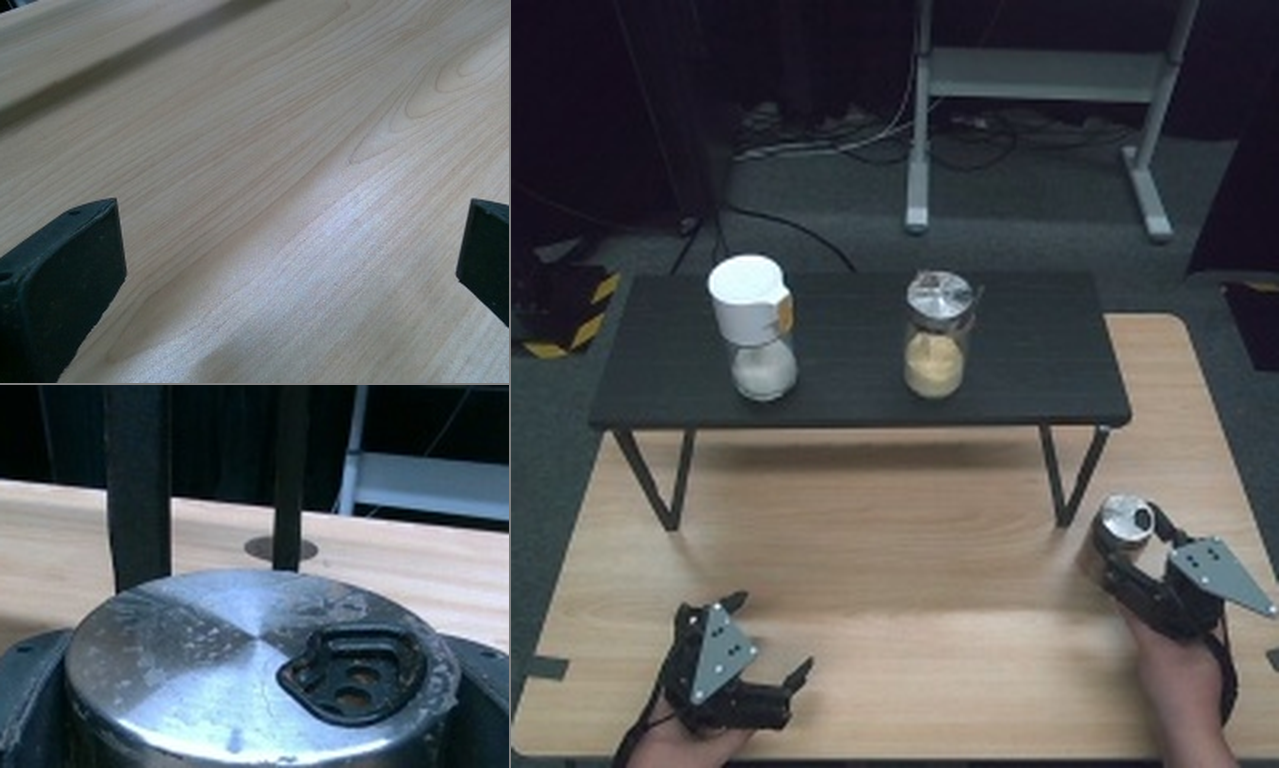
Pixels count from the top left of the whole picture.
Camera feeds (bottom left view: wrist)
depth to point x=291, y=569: 34 cm
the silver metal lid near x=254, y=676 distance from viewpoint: 7 cm
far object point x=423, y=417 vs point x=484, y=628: point x=423, y=417
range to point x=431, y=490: 177 cm
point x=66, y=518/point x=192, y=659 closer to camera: point x=192, y=659
